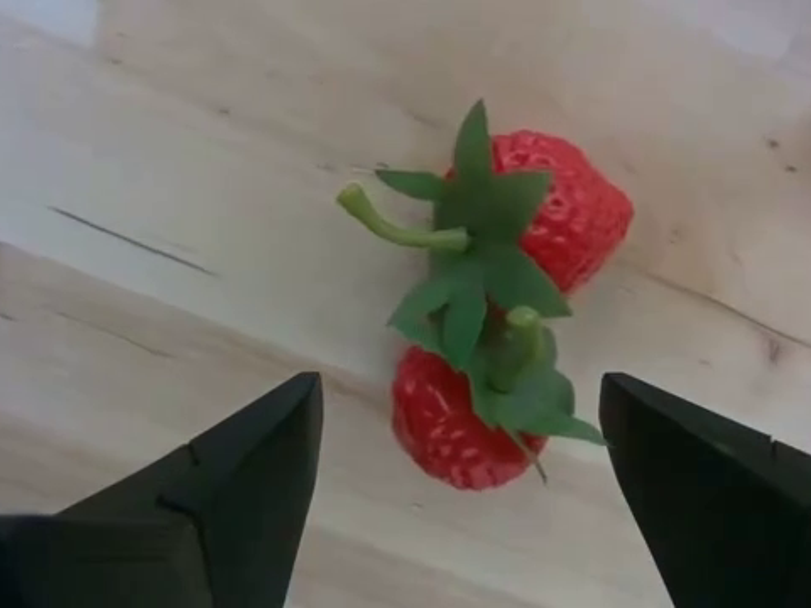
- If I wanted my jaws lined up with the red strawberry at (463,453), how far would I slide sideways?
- 0.003m left
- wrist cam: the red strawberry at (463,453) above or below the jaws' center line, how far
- 0.005m down
